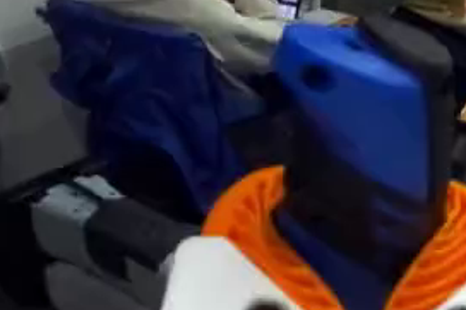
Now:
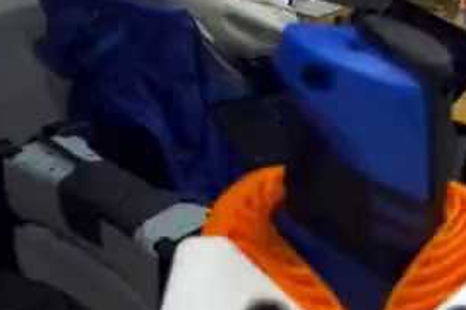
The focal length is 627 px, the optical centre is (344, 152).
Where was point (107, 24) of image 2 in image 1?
[118, 53]
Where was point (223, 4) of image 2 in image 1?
[230, 23]
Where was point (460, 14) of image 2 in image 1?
[465, 13]
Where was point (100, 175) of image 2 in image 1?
[122, 212]
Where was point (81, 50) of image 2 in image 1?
[95, 79]
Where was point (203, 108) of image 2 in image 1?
[217, 128]
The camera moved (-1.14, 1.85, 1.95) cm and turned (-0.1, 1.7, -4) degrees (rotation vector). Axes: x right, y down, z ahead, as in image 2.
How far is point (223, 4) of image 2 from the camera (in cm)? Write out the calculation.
Match in image 1: (230, 23)
Lens distortion: small
Without the rotation = (230, 23) rotated by (0.1, -1.7, 4) degrees = (220, 13)
Disparity in y = 13 - 4 = 9 px, too small to triangulate
Estimated depth: about 149.1 cm
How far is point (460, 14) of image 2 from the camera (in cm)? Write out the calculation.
Match in image 1: (465, 13)
Lens distortion: small
Without the rotation = (465, 13) rotated by (0.1, -1.7, 4) degrees = (455, 21)
Disparity in y = 21 - 14 = 7 px, too small to triangulate
Estimated depth: about 234.5 cm
